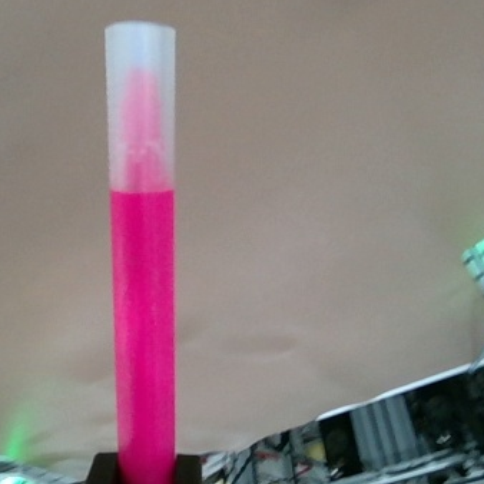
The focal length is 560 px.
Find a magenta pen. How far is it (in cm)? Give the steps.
Position in the image: (142, 298)
Endpoints: (113, 287), (176, 287)
Apparent size = 176 - 113 = 63 px
Real size ≈ 1.5 cm
Distance = focal length · real size / apparent size = 560 · 1.5 / 63 = 13.3 cm
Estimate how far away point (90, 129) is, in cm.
45.8
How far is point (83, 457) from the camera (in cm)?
101.9
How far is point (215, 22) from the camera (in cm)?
39.1
